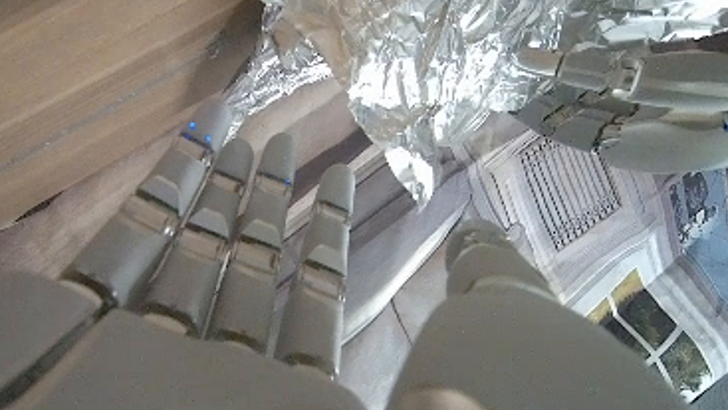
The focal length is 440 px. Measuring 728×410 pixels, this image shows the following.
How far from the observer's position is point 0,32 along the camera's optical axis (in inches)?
6.30

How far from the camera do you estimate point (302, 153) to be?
673mm

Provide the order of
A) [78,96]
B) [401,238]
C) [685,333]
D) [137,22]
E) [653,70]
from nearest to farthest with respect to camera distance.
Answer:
[137,22] < [78,96] < [653,70] < [401,238] < [685,333]

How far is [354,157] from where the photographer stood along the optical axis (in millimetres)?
699

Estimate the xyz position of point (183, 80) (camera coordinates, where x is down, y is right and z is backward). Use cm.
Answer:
(-11.2, -17.5, -40.7)

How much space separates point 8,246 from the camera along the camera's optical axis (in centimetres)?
51.1

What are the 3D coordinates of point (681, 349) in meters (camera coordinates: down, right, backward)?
(0.244, 0.546, -0.919)

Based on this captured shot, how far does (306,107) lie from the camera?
0.676 m

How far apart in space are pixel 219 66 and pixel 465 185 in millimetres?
450

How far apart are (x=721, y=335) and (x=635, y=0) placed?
846 millimetres

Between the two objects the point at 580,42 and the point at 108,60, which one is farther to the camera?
the point at 580,42

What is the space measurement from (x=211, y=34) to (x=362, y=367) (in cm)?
52.2

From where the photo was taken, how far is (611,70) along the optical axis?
32.4cm

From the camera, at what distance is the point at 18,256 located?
20.28 inches

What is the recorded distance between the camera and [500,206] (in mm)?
797

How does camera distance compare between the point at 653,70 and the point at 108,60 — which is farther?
the point at 653,70

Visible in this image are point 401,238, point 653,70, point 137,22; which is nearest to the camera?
point 137,22

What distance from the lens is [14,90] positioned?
0.692ft

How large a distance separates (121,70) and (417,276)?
21.77 inches

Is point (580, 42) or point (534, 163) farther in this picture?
point (534, 163)

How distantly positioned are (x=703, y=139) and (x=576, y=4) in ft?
0.360

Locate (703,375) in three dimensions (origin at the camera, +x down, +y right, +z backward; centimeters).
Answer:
(28.6, 58.2, -92.1)

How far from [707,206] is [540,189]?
36.0 centimetres
